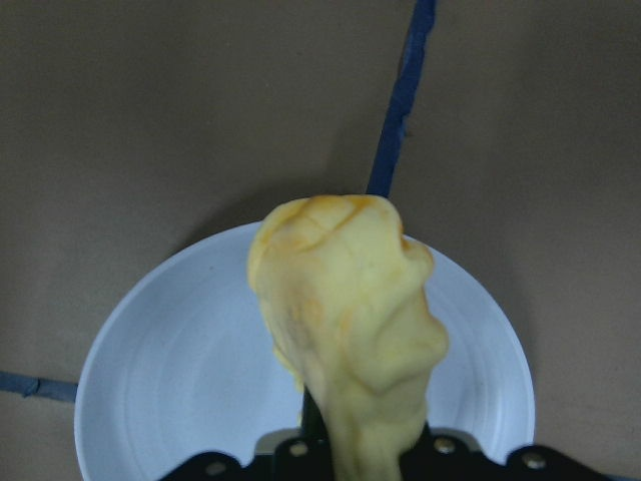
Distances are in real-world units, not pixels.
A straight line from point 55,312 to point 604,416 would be 10.8 inches long.
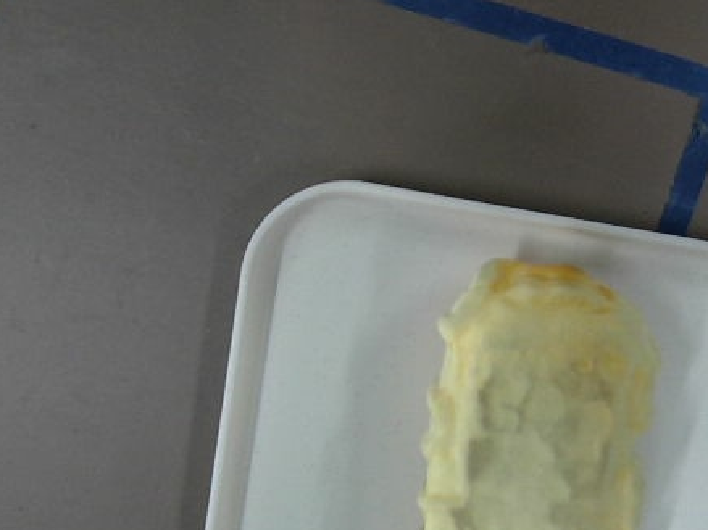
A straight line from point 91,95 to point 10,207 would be 1.8 inches long.
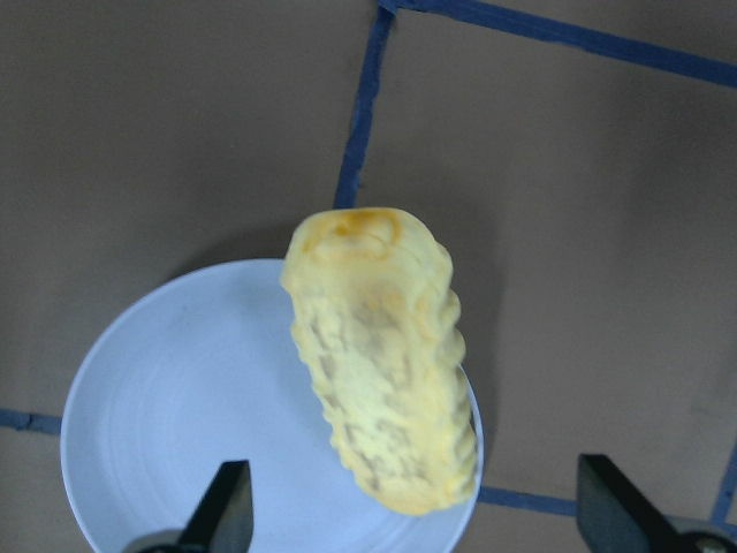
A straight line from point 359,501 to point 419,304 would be 5.4 inches long.
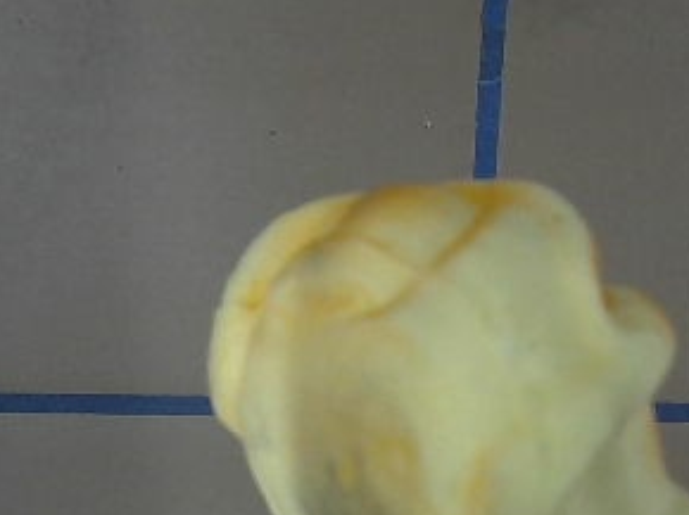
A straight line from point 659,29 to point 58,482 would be 13.5 inches long.
